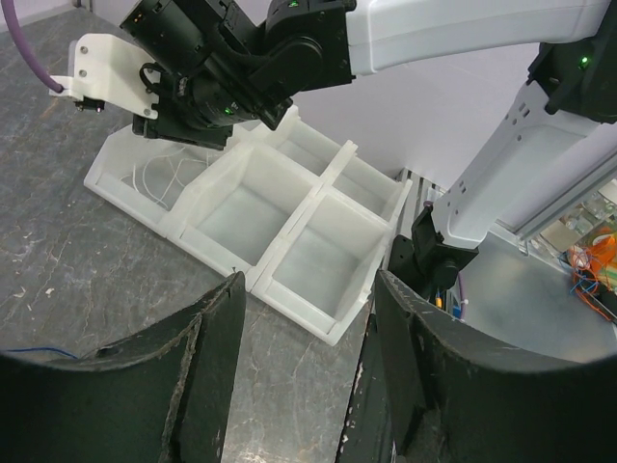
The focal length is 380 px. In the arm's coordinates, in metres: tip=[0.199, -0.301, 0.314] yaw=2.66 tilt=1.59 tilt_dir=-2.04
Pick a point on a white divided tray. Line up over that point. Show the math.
White divided tray: pixel (287, 241)
Going straight down, the gripper lands at: (204, 447)
Error right in the image ≈ 0.049 m
Error up in the image ≈ 0.208 m
Image right, in the arm's axes = (cos(yaw), sin(yaw)) = (cos(2.66), sin(2.66)) = (-0.886, 0.463)
Image up, in the arm's axes = (-sin(yaw), cos(yaw)) = (-0.463, -0.886)
Move = error right × image right + error up × image up = 0.049 × (-0.886, 0.463) + 0.208 × (-0.463, -0.886) = (-0.140, -0.162) m
Target = tip + move = (0.199, -0.301) + (-0.140, -0.162) = (0.059, -0.463) m
Length of the move = √((-0.140)² + (-0.162)²) = 0.214 m
Already lined up (within 0.02 m)? 0.214 ≥ 0.02, so no
